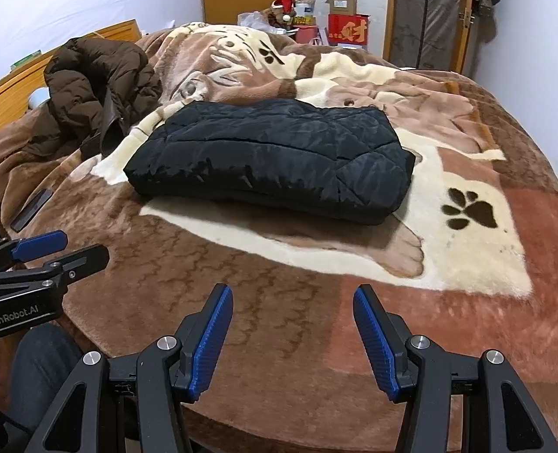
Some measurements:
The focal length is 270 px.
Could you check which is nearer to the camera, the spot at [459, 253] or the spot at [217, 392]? The spot at [217, 392].
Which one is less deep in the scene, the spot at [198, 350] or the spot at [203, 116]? The spot at [198, 350].
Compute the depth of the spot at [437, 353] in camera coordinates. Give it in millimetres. Roughly 69 millimetres.
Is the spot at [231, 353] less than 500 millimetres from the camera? Yep.
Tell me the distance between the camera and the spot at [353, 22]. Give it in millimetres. Roughly 1994 millimetres.
